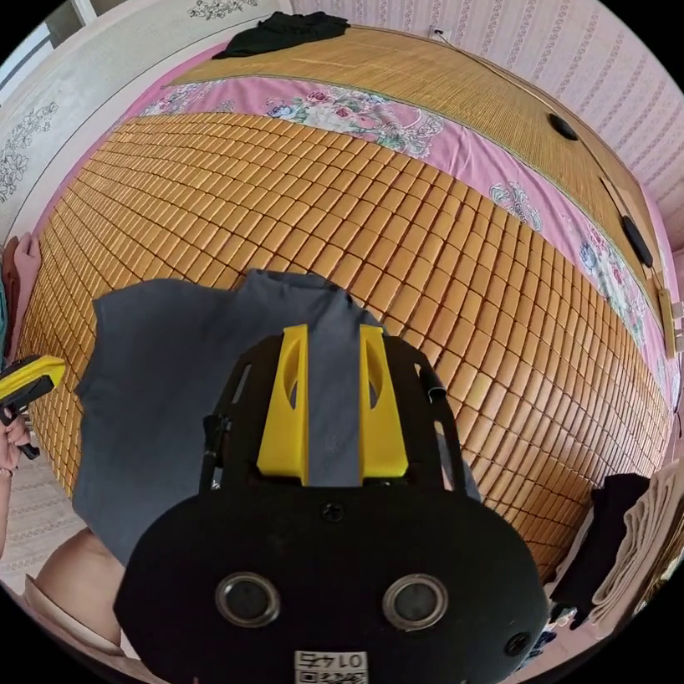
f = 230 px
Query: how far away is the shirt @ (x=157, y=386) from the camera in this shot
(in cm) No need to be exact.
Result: ~21 centimetres.
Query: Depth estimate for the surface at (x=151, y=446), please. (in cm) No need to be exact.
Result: ~20 centimetres.
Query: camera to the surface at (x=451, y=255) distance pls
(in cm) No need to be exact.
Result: ~23 centimetres.
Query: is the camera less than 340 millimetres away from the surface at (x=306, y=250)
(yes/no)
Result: Yes.
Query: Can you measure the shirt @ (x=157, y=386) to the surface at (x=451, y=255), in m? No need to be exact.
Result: ~0.36 metres.
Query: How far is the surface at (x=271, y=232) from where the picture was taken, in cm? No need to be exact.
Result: ~24 centimetres.
